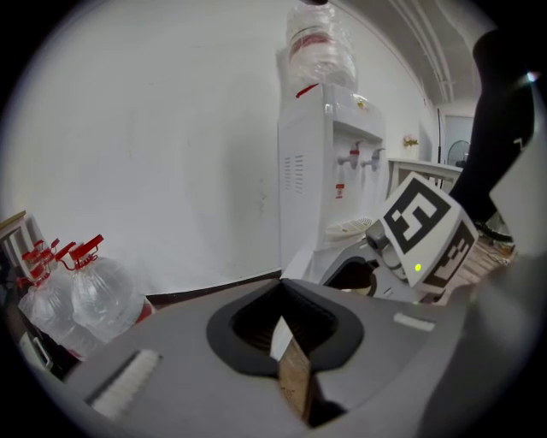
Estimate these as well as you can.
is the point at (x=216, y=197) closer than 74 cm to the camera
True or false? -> true
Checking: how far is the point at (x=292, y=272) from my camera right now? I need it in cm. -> 29.9 cm
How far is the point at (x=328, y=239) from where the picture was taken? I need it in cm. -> 35.9 cm
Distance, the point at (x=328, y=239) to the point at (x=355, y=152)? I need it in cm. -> 24.9 cm
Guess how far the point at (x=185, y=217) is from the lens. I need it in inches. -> 18.0 in
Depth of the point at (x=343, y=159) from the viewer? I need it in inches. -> 12.8 in
